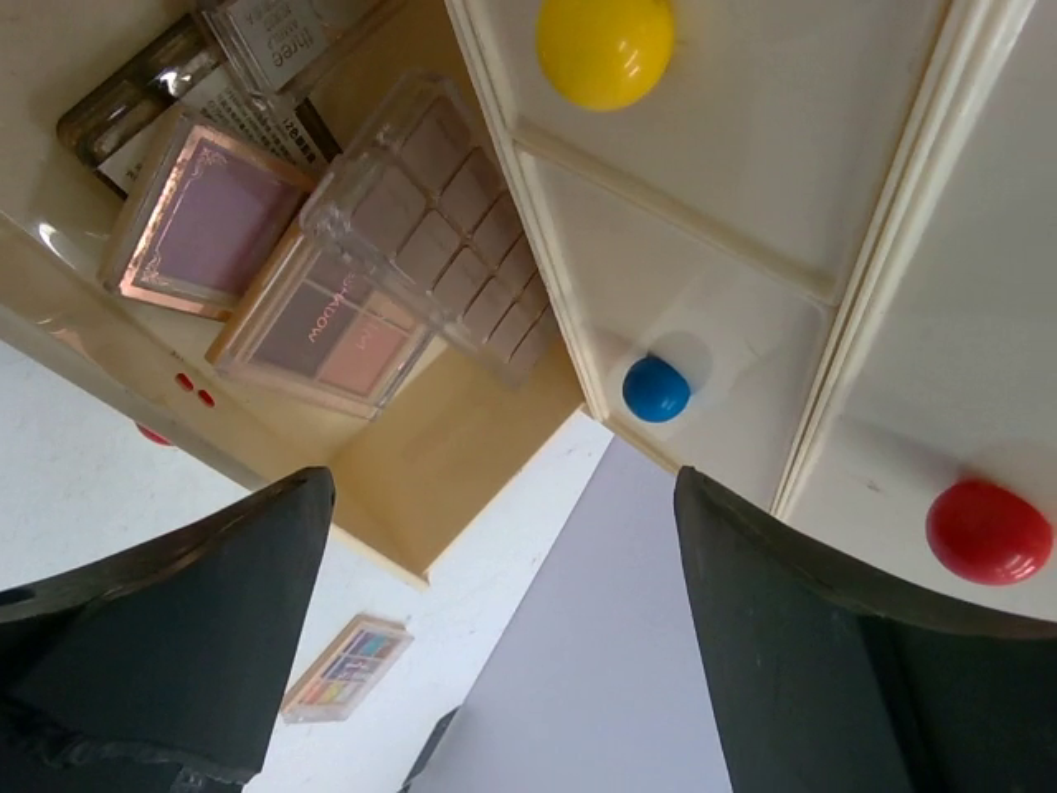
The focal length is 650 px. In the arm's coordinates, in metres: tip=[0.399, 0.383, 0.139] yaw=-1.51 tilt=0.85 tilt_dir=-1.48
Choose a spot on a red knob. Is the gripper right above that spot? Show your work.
Red knob: pixel (988, 536)
Going straight down, the gripper lands at: (297, 322)
Offset right in the image ≈ 0.037 m
Offset up in the image ≈ 0.023 m, ignoring height (the point only appears below the landing spot because of the viewpoint)
Image right, in the arm's axes = (cos(yaw), sin(yaw)) = (cos(-1.51), sin(-1.51)) = (0.061, -0.998)
Image up, in the arm's axes = (-sin(yaw), cos(yaw)) = (0.998, 0.061)
Move = offset right × image right + offset up × image up = 0.037 × (0.061, -0.998) + 0.023 × (0.998, 0.061) = (0.025, -0.036) m
Target = tip + move = (0.399, 0.383) + (0.025, -0.036) = (0.424, 0.347) m
Length of the move = √(0.025² + (-0.036)²) = 0.044 m
Lined up (within 0.02 m)? 0.044 ≥ 0.02, so no
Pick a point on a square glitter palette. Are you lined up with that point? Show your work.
Square glitter palette: pixel (314, 334)
Going straight down, the gripper lands at: (297, 322)
Offset right in the image ≈ 0.004 m
Offset up in the image ≈ -0.007 m
Image right, in the arm's axes = (cos(yaw), sin(yaw)) = (cos(-1.51), sin(-1.51)) = (0.061, -0.998)
Image up, in the arm's axes = (-sin(yaw), cos(yaw)) = (0.998, 0.061)
Move = offset right × image right + offset up × image up = 0.004 × (0.061, -0.998) + (-0.007) × (0.998, 0.061) = (-0.007, -0.004) m
Target = tip + move = (0.399, 0.383) + (-0.007, -0.004) = (0.392, 0.379) m
Length of the move = √((-0.007)² + (-0.004)²) = 0.008 m
Lined up (within 0.02 m)? 0.008 < 0.02, so yes
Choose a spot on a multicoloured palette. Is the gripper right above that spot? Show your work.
Multicoloured palette: pixel (336, 684)
Going straight down, the gripper lands at: (297, 322)
Offset right in the image ≈ -0.042 m, ignoring height (the point only appears right of the landing spot because of the viewpoint)
Offset up in the image ≈ -0.298 m
Image right, in the arm's axes = (cos(yaw), sin(yaw)) = (cos(-1.51), sin(-1.51)) = (0.061, -0.998)
Image up, in the arm's axes = (-sin(yaw), cos(yaw)) = (0.998, 0.061)
Move = offset right × image right + offset up × image up = -0.042 × (0.061, -0.998) + (-0.298) × (0.998, 0.061) = (-0.300, 0.024) m
Target = tip + move = (0.399, 0.383) + (-0.300, 0.024) = (0.099, 0.407) m
Length of the move = √((-0.300)² + 0.024²) = 0.301 m
Lined up (within 0.02 m)? 0.301 ≥ 0.02, so no
